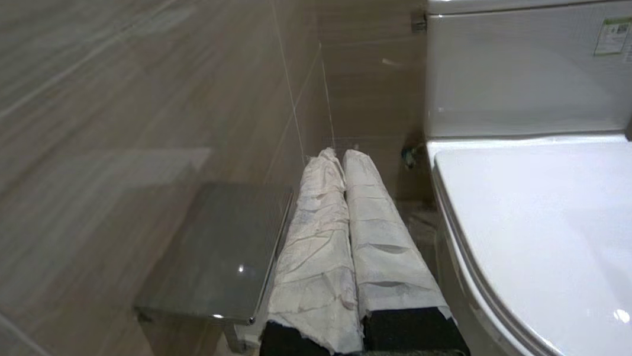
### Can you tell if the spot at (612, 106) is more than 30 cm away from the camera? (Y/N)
Y

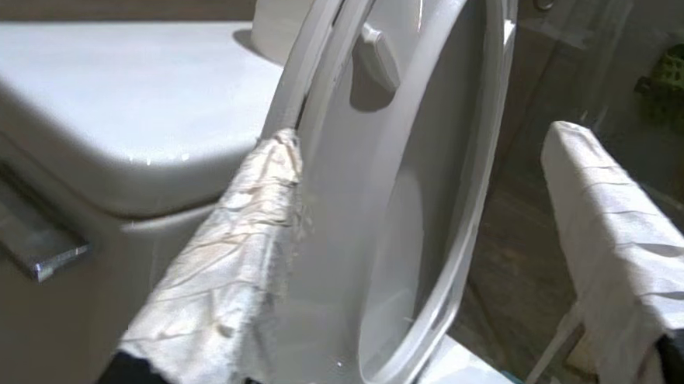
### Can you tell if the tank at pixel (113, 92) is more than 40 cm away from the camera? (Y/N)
N

